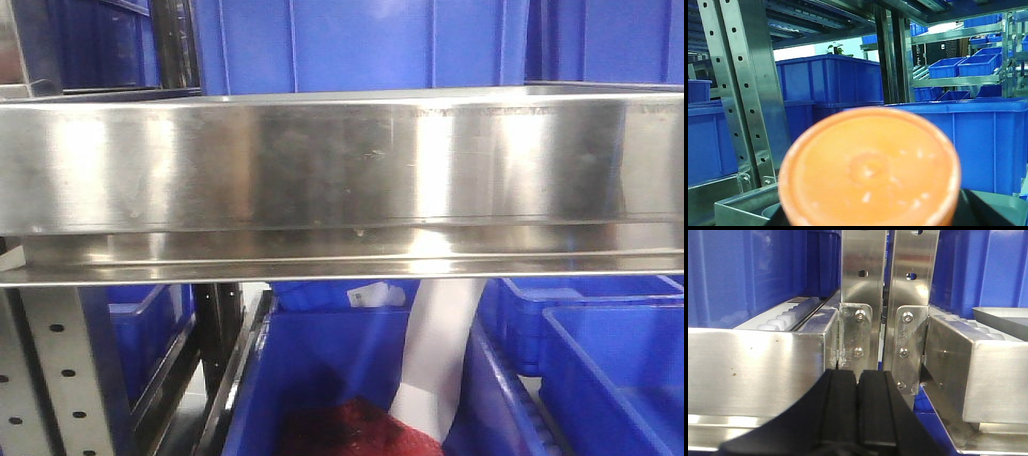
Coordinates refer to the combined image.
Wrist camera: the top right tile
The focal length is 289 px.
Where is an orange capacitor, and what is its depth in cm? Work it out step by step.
Pixel: (869, 175)
Opposite edges: (778, 193), (958, 193)
Size in pixels = 958 - 778 = 180 px
Actual size ≈ 4.8 cm
Distance from the camera = focal length × actual size / size in pixels = 289 × 4.8 / 180 = 7.7 cm
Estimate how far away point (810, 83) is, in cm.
93.8
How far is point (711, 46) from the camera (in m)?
0.56
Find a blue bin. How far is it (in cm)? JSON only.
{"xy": [980, 141], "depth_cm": 49.3}
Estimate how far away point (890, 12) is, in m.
0.98
